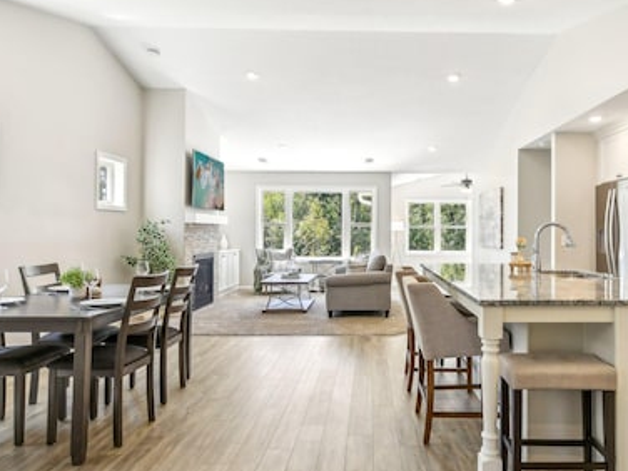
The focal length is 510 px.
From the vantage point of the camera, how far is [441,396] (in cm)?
365

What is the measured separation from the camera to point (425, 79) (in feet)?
21.3

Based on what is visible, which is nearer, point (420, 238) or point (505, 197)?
point (505, 197)

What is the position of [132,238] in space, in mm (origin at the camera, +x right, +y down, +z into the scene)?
(-2291, 26, 6954)

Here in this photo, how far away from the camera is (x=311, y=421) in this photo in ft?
10.7

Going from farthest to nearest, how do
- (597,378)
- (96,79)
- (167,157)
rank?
(167,157) > (96,79) > (597,378)

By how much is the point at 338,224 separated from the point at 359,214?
1.74 feet

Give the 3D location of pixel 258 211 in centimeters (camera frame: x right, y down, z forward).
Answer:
(-116, -53, 1137)

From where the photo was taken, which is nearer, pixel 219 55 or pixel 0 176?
pixel 0 176

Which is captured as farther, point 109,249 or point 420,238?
point 420,238

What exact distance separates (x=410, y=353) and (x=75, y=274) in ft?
7.69

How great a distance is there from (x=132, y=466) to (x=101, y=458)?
0.23 metres

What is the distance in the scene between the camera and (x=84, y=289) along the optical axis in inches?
137

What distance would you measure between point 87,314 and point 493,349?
2.08m

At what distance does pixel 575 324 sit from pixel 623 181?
3.02 metres

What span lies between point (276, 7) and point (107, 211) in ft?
10.8

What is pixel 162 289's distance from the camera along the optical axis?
3.39 m

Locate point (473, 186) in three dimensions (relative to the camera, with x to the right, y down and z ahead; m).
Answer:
(3.21, -0.99, 9.94)

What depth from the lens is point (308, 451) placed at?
2826 mm

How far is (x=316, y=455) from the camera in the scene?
9.12 feet

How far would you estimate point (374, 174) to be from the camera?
11.2 metres

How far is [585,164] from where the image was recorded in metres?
5.65

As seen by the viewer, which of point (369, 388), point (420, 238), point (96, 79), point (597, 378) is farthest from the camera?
point (420, 238)
